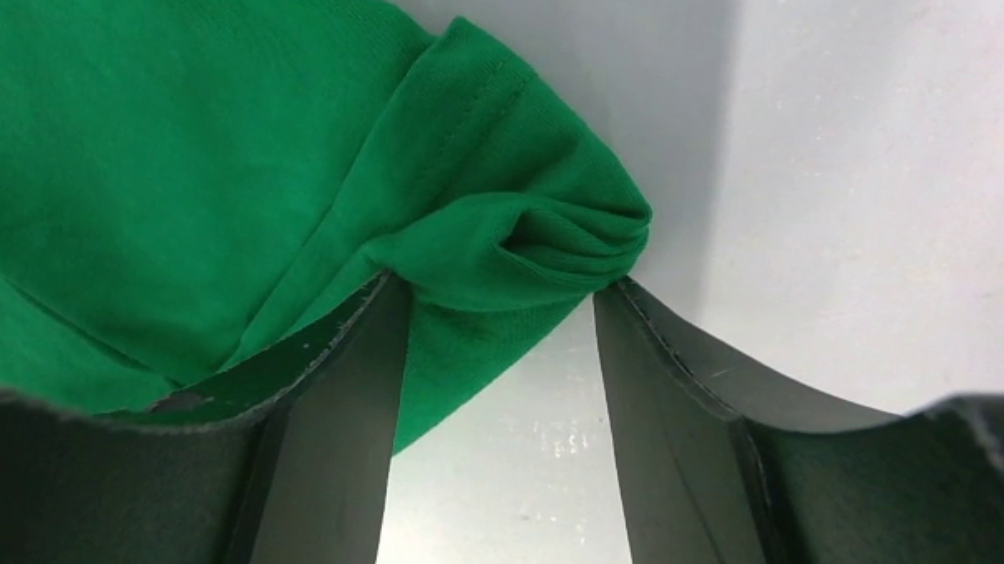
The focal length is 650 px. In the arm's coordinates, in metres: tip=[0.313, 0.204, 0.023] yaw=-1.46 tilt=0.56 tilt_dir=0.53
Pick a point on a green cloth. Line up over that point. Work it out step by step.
Green cloth: pixel (218, 135)
Where the gripper would land: (501, 278)
Gap right in the image ≈ -0.071 m
Gap up in the image ≈ 0.030 m
Image right, in the arm's axes = (cos(yaw), sin(yaw)) = (cos(-1.46), sin(-1.46)) = (0.111, -0.994)
Image up, in the arm's axes = (-sin(yaw), cos(yaw)) = (0.994, 0.111)
Move = gap right * image right + gap up * image up = -0.071 * (0.111, -0.994) + 0.030 * (0.994, 0.111) = (0.022, 0.074) m
Goal = tip + move = (0.313, 0.204) + (0.022, 0.074) = (0.335, 0.278) m
Distance to move = sqrt(0.022^2 + 0.074^2) = 0.077 m
Lined up already (within 0.02 m)? 0.077 >= 0.02, so no
